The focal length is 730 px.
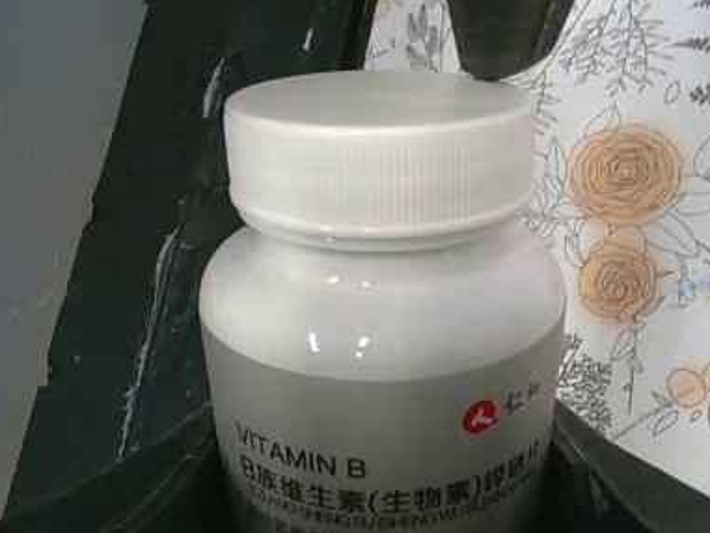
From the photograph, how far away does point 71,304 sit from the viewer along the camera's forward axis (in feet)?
1.132

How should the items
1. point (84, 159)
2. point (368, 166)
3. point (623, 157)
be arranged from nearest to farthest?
point (368, 166) → point (623, 157) → point (84, 159)

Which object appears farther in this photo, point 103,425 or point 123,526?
point 103,425

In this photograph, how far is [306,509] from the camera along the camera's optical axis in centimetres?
9.1

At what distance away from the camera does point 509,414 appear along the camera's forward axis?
88 millimetres

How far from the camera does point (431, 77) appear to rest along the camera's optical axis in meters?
0.102

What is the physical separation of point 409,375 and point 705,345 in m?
0.184

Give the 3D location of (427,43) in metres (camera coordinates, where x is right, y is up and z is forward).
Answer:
(0.031, 0.094, 0.315)

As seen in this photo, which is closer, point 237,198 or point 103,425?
point 237,198

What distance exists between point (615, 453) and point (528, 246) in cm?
3.4

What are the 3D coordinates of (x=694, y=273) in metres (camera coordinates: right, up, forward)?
(0.114, -0.002, 0.239)

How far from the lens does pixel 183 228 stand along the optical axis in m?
0.335

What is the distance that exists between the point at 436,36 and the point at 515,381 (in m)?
0.254

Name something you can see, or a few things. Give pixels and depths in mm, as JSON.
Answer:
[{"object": "bottle", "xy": [381, 410], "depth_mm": 82}]

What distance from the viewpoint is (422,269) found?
3.24 inches

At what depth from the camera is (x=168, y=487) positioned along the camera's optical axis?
9.1 cm

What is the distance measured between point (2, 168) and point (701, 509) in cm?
39.9

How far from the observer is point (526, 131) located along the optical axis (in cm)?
8.4
